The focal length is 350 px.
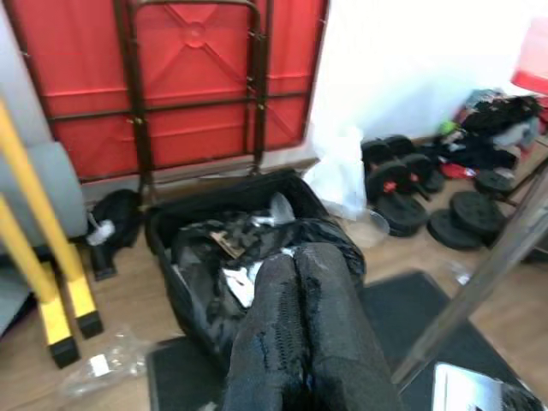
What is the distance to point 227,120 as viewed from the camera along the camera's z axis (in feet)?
3.661

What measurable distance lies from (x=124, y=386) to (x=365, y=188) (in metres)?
0.983

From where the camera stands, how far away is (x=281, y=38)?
1036 millimetres

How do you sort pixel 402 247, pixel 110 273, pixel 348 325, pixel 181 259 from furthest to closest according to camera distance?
pixel 402 247, pixel 110 273, pixel 181 259, pixel 348 325

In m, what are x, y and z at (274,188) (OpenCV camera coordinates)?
(-0.017, -0.047, 1.013)

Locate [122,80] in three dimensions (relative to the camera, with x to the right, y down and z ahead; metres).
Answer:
(-0.416, -0.327, 0.902)

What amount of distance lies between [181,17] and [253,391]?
0.988m

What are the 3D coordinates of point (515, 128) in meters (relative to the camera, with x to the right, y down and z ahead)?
(1.098, -0.355, 1.608)

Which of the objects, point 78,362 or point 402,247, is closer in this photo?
point 78,362

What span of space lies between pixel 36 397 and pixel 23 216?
1.343ft

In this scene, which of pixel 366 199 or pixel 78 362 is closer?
pixel 78 362

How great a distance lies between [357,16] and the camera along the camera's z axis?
115.5 cm

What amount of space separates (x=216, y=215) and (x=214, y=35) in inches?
19.35

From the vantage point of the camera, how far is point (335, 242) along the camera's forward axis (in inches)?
36.11

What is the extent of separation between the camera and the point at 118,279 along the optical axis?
1018 millimetres

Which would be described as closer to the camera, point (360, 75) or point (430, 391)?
point (430, 391)

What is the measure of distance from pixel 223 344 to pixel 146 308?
0.353 meters

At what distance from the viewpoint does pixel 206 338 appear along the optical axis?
2.286 feet

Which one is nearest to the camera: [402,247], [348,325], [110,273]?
[348,325]

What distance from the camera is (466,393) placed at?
82.2cm

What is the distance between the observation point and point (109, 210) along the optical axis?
1.115m

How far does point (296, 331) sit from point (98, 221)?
1.181m

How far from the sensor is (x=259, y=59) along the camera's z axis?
992 mm
